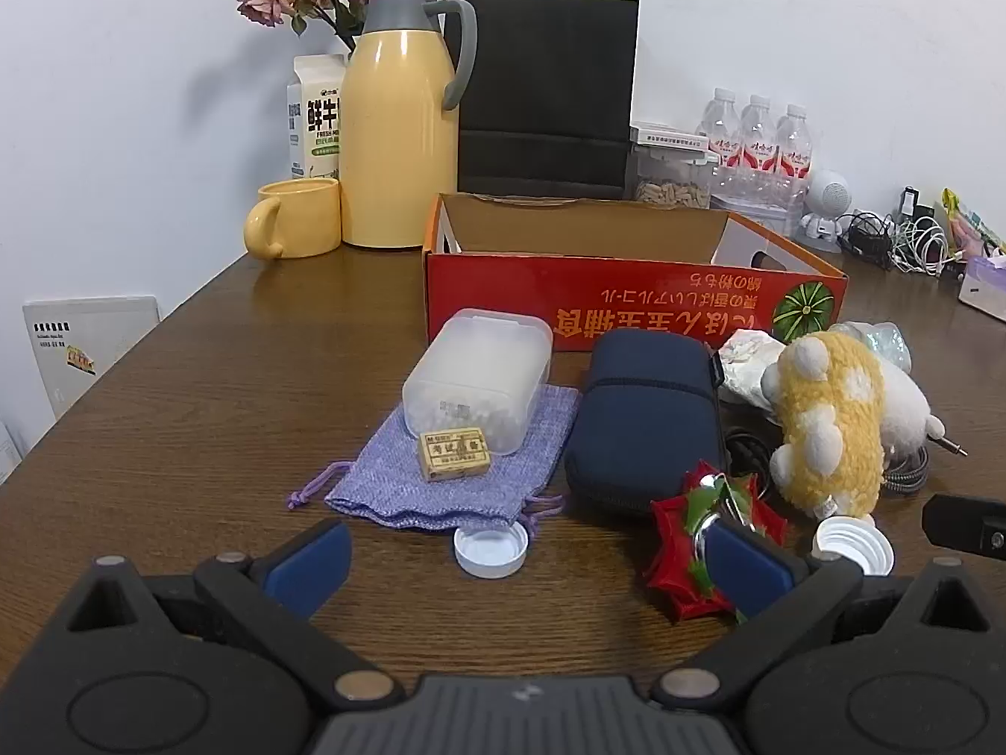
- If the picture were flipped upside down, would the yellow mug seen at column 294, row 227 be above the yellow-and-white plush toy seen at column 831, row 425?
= no
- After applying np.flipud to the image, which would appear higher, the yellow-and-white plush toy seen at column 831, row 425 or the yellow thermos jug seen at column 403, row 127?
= the yellow-and-white plush toy
